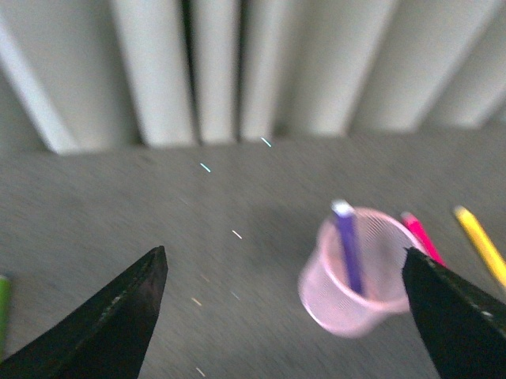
The end effector points straight at the pink cup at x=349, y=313 after shifting 7.1 cm right and 14.6 cm down.
To bring the fingertips to the green marker, the gripper must move 25.5 cm left, 16.0 cm down and 14.8 cm forward.
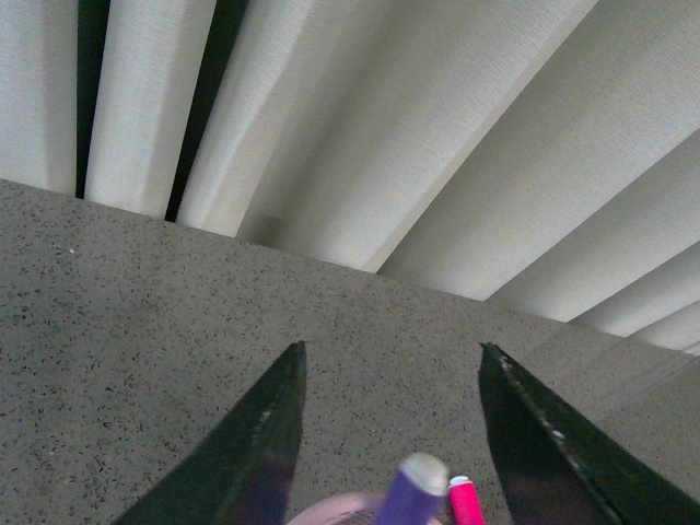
The end effector points straight at the pink pen after shifting 6.1 cm right and 18.2 cm down.
